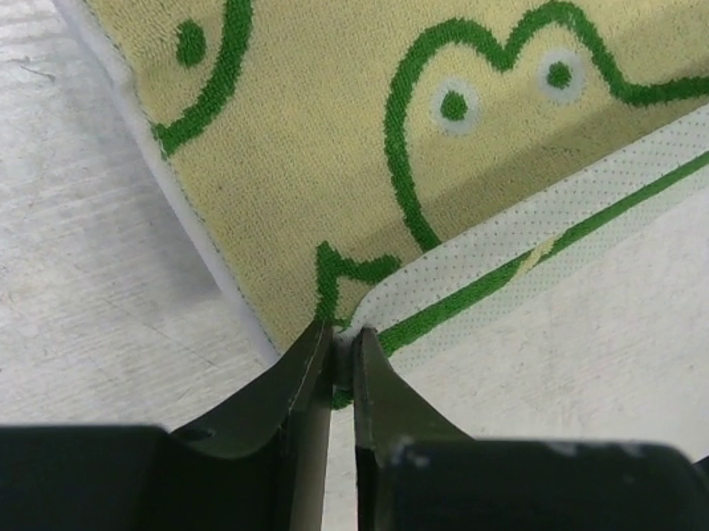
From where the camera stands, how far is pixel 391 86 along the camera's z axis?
0.574 feet

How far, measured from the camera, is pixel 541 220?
161 mm

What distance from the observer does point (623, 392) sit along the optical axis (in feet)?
0.97

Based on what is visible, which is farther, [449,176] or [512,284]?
[512,284]

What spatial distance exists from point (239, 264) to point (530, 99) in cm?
12.2

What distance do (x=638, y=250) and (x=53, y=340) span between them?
0.846 ft

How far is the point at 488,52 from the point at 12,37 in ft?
0.48

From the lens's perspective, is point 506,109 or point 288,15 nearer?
point 288,15

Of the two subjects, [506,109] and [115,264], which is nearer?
[115,264]

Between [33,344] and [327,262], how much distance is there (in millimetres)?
101

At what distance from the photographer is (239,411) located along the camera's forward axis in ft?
0.28

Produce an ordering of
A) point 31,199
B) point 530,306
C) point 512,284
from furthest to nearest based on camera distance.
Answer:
point 530,306 > point 512,284 > point 31,199

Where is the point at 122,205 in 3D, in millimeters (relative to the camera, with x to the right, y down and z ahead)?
(-73, -19, 165)

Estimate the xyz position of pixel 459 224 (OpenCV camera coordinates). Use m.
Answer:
(0.039, -0.015, 0.193)

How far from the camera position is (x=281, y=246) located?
174 millimetres

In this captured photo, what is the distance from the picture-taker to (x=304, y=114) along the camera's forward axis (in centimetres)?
16.7

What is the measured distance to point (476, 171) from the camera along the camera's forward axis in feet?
0.63

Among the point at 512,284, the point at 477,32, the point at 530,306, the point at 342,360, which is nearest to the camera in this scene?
the point at 342,360

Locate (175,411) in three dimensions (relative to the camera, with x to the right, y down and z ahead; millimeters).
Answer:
(-68, 56, 198)

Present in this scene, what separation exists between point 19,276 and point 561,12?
0.669ft

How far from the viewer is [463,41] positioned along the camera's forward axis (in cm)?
17.9

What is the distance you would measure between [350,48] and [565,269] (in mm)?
138

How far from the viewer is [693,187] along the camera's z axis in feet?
0.78
